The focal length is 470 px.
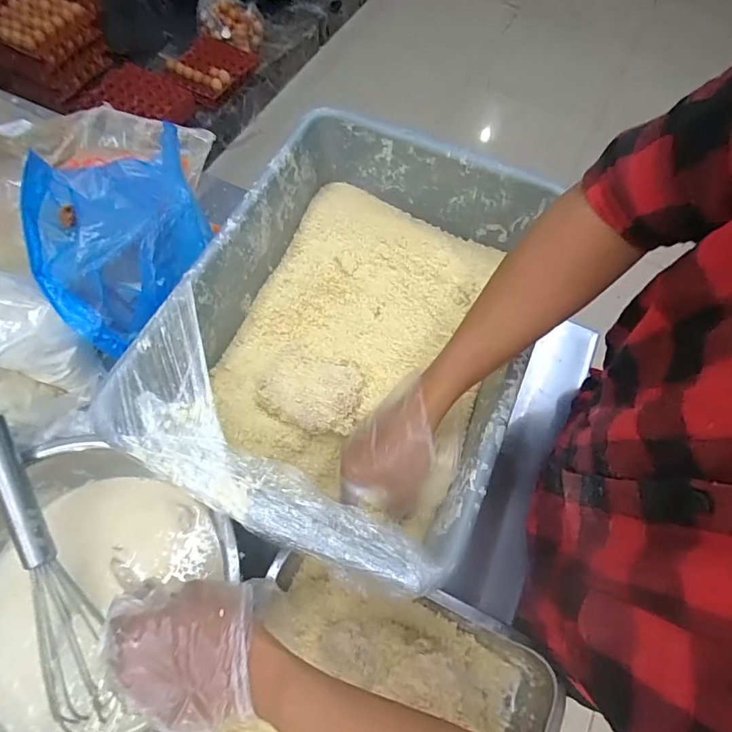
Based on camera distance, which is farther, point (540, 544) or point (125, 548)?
point (125, 548)

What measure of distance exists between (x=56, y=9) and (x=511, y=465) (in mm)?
2069

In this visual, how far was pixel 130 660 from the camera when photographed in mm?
328

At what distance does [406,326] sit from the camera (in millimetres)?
560

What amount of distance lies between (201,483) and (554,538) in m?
0.29

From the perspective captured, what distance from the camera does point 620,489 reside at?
0.30m

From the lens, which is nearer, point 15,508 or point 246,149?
point 15,508

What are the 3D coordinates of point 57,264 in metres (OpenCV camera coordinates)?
(-0.329, -0.108, 0.496)

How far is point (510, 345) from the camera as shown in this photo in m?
0.38

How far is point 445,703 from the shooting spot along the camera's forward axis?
0.38 meters

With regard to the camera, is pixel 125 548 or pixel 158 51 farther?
pixel 158 51

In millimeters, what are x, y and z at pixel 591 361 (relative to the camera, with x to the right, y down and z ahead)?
(304, -6, 627)

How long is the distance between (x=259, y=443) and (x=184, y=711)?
0.23 metres

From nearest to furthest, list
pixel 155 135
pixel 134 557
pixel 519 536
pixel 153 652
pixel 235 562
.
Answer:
pixel 153 652
pixel 235 562
pixel 134 557
pixel 519 536
pixel 155 135

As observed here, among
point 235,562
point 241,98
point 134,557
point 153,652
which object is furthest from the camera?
point 241,98

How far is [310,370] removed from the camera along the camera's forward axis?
537 millimetres

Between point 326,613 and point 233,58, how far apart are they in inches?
82.67

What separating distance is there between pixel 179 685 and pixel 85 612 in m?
0.15

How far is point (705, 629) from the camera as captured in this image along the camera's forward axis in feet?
0.70

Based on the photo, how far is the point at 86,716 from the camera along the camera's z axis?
40.1 centimetres

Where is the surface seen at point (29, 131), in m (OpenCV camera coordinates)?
(-0.486, -0.339, 0.672)

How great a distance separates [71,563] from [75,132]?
610 millimetres

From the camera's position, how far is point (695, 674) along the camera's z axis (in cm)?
21.6
